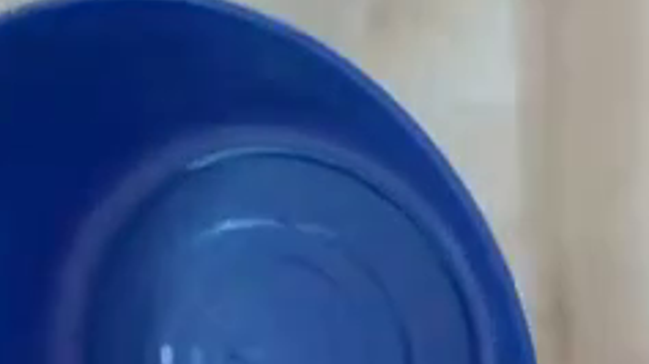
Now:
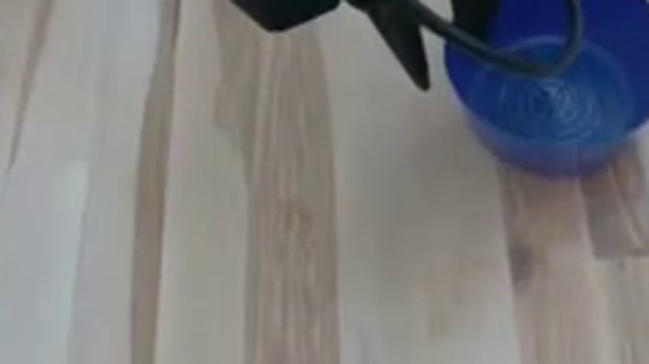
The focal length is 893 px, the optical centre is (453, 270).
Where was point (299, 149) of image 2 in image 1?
out of view
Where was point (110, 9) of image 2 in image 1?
out of view
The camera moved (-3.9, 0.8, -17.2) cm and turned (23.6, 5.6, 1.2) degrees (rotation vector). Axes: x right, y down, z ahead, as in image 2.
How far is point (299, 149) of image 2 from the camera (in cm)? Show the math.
Match in image 1: out of view, so can't triangulate
Depth: about 48.3 cm
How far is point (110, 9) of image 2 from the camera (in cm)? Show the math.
Match in image 1: out of view, so can't triangulate
Depth: about 52.5 cm
